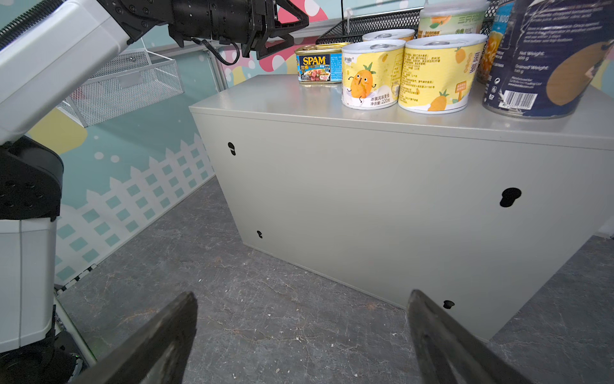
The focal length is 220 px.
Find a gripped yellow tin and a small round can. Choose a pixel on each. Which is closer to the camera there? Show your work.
Gripped yellow tin: at (442, 59), depth ≈ 21.1 cm
Small round can: at (372, 59), depth ≈ 24.3 cm
Depths: 21.1 < 24.3
Closer: gripped yellow tin
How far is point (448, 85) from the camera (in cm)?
22.3
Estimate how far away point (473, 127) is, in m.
0.206
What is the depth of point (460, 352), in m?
0.065
